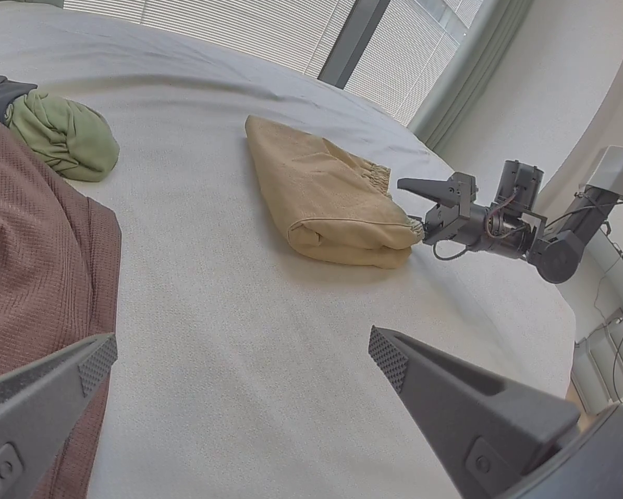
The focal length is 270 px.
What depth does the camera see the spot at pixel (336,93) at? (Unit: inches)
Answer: 43.7 inches
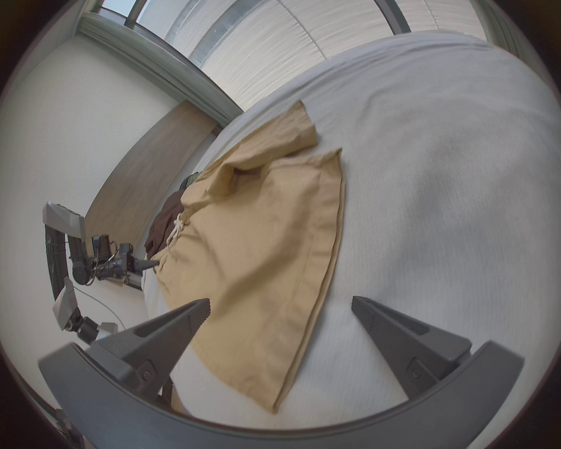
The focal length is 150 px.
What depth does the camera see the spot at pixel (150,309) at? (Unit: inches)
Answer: 13.8 inches
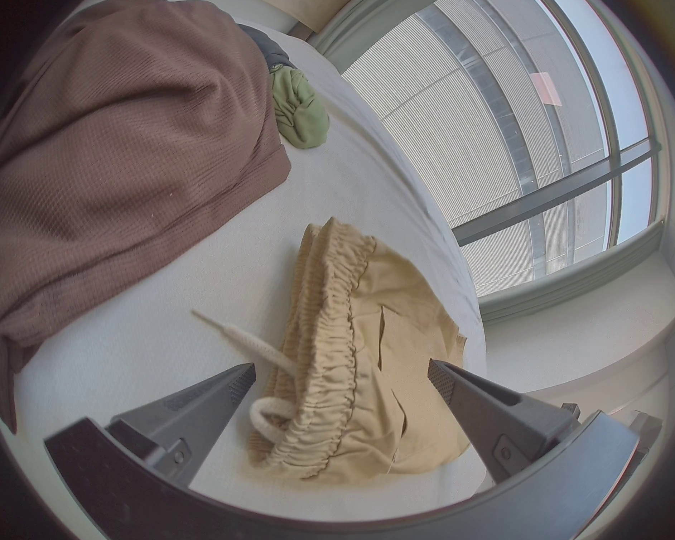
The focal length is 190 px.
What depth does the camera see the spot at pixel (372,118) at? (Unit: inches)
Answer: 24.6 inches
